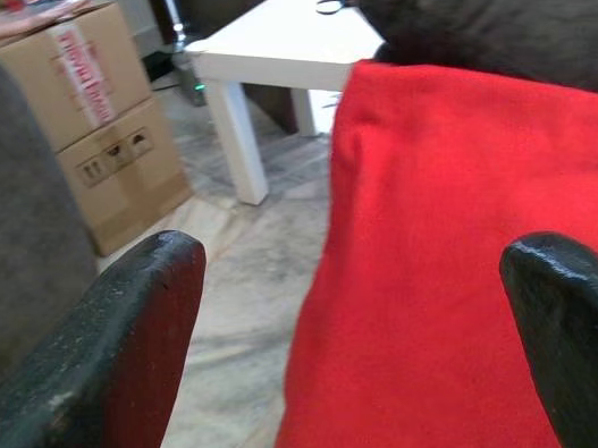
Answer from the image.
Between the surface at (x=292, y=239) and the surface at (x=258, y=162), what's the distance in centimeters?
About 17.2cm.
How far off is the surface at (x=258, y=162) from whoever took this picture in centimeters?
About 93.3cm.
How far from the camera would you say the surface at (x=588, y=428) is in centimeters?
About 6.8cm.
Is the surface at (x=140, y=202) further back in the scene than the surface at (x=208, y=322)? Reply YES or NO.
YES.
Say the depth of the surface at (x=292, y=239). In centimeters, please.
About 89.9cm.
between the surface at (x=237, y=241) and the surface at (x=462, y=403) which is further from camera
The surface at (x=237, y=241).
